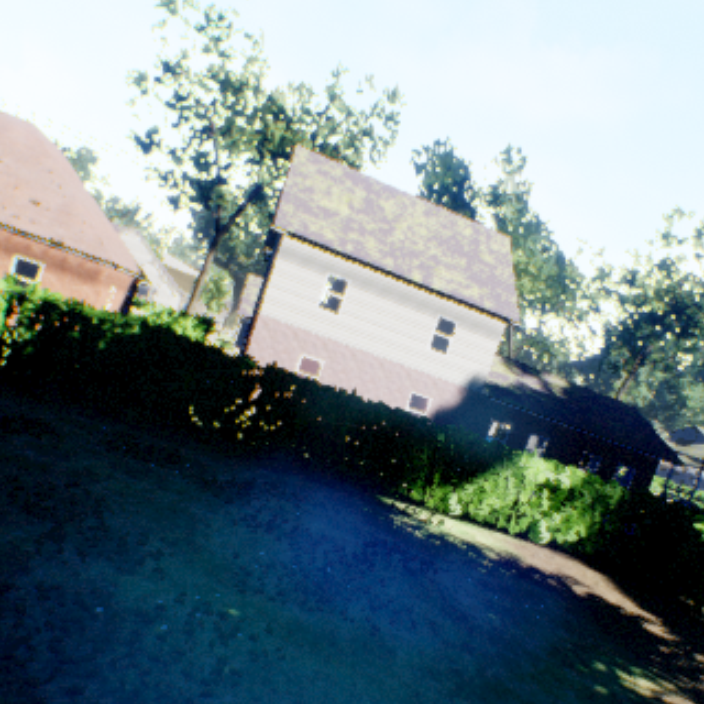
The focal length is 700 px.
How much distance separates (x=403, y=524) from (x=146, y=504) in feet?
20.8

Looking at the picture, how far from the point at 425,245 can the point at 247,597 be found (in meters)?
26.2

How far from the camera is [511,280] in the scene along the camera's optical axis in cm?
3361

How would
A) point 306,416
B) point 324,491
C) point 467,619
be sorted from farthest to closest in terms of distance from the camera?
point 306,416 → point 324,491 → point 467,619

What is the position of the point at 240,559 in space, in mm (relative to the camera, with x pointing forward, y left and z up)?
(9487, 1512, -2864)

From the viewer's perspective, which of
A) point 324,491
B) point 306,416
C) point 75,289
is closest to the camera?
point 324,491

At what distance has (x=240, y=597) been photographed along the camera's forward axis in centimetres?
814

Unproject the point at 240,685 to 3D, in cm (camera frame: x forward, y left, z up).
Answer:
(606, 100, -300)

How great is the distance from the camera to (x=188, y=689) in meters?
5.73

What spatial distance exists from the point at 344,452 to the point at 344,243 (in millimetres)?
14729

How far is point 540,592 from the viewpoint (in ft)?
42.3

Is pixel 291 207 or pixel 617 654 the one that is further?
pixel 291 207

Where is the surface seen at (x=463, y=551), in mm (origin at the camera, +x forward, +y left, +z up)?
(14416, -2380, -4252)

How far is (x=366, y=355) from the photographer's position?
100ft

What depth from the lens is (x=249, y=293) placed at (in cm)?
7770

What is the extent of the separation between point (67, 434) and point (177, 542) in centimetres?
530

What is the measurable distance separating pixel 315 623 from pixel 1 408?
8.89m

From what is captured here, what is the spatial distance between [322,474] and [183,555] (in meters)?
9.35

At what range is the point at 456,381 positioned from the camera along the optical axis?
31.2 meters

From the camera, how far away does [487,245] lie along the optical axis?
35.2 m

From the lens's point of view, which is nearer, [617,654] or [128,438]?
[617,654]

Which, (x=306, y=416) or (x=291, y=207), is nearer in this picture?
(x=306, y=416)

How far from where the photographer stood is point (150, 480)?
39.9 ft
